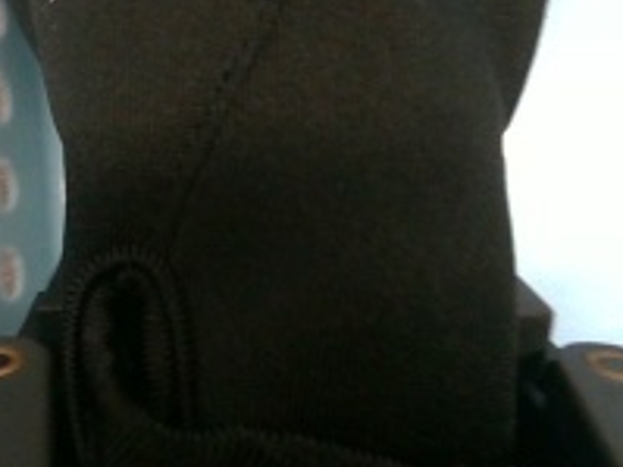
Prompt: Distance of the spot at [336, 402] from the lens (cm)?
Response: 7.2 centimeters

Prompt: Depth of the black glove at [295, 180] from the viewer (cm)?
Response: 7.3 centimeters

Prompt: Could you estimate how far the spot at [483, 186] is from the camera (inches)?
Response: 3.0 inches

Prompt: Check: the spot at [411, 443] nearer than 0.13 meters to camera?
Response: yes

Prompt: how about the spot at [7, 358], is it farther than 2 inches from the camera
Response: yes

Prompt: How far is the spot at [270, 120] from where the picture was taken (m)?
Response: 0.074 meters

